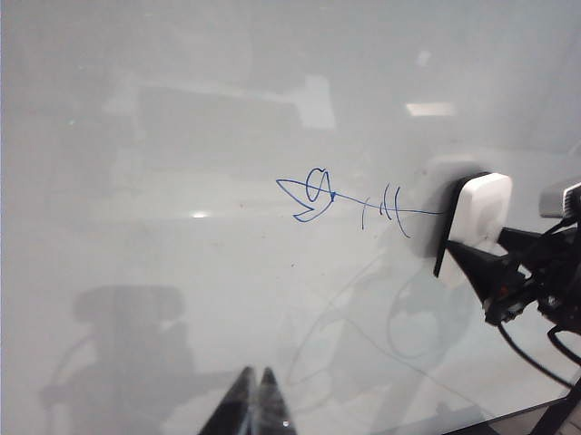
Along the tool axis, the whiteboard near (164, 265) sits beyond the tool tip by 22.3cm.
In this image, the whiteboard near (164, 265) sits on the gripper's left.
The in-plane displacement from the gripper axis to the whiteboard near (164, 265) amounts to 10.7cm to the left and 12.6cm down.
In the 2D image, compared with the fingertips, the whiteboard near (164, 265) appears higher.
